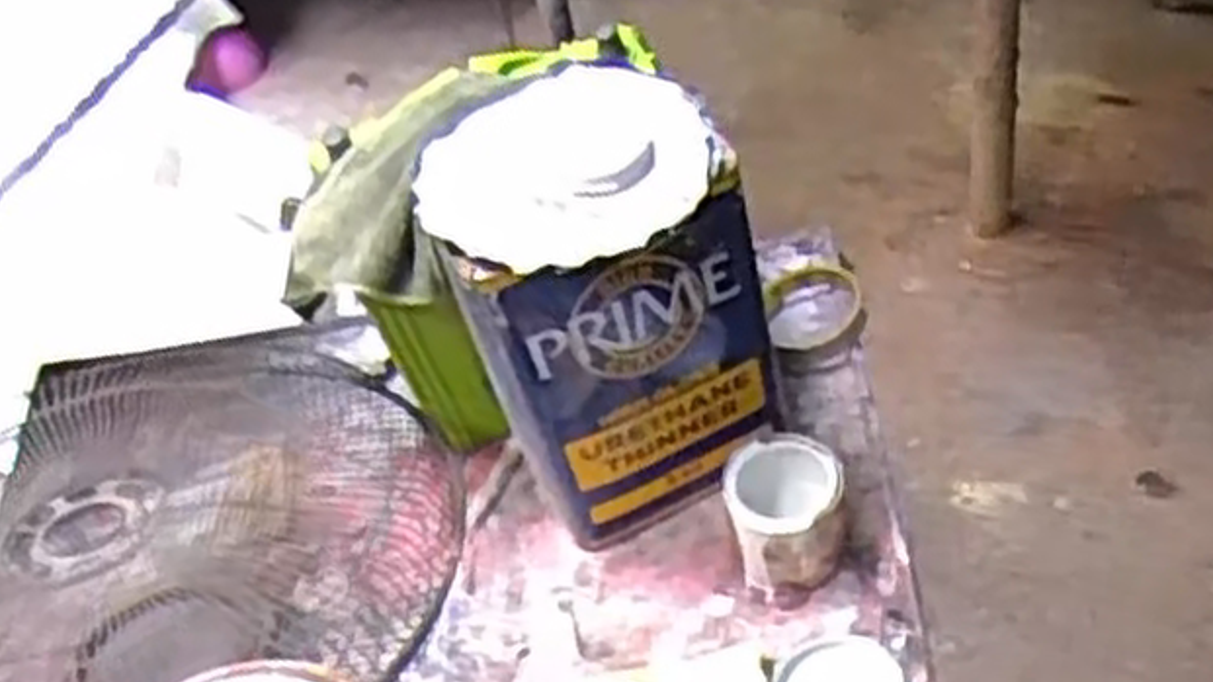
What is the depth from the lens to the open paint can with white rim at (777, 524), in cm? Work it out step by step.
Opposite edges: (782, 434), (782, 594)
Physical span across the view ≈ 9.9 cm
Apparent span = 594 − 434 = 160 px
Focal length ≈ 1460 px
Distance from the camera = focal length × physical span / apparent span = 1460 × 9.9 / 160 = 90.3 cm
